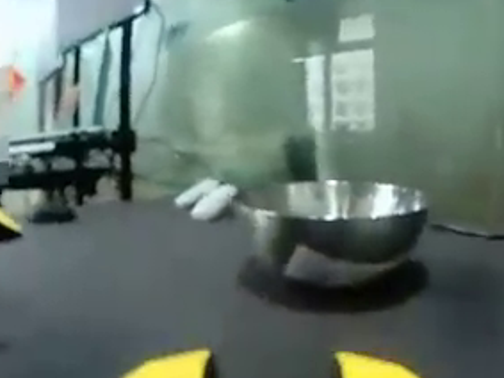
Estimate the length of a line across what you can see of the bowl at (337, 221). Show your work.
Physical size ≈ 14.6 cm
Opposite edges: (253, 233), (419, 233)
Size in the image = 419 − 253 = 166 px
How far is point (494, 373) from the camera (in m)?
0.200
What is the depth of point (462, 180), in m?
0.621
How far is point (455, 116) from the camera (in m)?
0.614
